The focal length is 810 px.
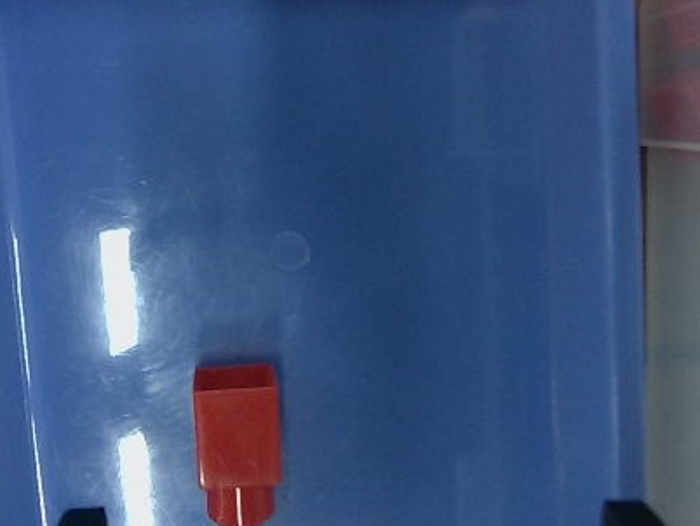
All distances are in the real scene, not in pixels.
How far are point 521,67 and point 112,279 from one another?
0.603 ft

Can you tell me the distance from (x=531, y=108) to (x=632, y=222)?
0.196 feet

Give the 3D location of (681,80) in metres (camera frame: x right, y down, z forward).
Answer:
(0.121, -0.067, 0.304)

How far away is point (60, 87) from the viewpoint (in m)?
0.298

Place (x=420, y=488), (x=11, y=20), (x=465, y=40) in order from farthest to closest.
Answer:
(x=420, y=488) → (x=465, y=40) → (x=11, y=20)

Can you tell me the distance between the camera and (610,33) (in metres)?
0.300

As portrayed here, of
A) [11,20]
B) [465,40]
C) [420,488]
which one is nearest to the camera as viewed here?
[11,20]

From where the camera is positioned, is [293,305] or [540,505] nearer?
[293,305]

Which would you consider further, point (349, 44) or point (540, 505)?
point (540, 505)

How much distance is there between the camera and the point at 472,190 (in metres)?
0.331

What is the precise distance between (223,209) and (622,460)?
0.604ft

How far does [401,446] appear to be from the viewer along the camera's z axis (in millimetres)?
342

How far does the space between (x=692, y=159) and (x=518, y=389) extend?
0.113 meters

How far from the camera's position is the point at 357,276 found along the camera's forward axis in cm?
32.9

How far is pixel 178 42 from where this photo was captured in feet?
0.997

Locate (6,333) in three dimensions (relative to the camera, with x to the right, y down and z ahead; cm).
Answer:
(-13.1, 2.7, 30.0)

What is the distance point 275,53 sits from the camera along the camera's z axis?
1.020ft

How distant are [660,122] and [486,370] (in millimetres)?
119

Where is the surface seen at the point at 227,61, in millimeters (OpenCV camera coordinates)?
(-48, -78, 308)

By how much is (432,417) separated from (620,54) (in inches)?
6.29

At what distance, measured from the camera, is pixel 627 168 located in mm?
308

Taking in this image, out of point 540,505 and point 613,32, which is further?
point 540,505

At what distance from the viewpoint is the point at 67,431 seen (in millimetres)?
317
